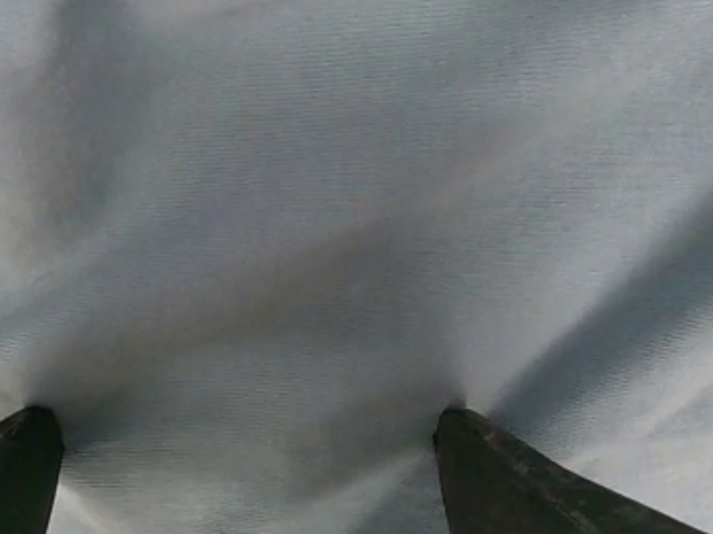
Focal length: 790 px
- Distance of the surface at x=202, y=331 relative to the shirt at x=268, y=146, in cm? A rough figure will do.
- I get 3 cm.
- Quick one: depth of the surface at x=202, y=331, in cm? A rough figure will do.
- It's about 13 cm away.
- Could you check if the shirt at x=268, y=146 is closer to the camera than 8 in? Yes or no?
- yes
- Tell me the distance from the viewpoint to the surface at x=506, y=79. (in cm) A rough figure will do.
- Looks like 12 cm.
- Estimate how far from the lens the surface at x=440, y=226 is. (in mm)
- About 124 mm from the camera.
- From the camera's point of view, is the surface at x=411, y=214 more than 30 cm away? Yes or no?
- no
